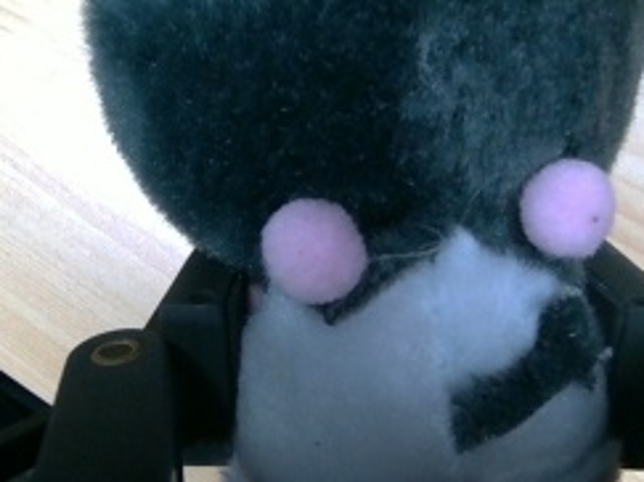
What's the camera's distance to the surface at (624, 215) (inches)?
8.9 in
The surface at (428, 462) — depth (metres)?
0.067 m
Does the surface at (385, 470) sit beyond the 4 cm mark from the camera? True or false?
True
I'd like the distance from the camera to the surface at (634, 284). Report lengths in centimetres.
7.9 cm
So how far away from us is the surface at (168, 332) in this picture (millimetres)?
75 mm
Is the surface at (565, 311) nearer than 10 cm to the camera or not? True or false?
True
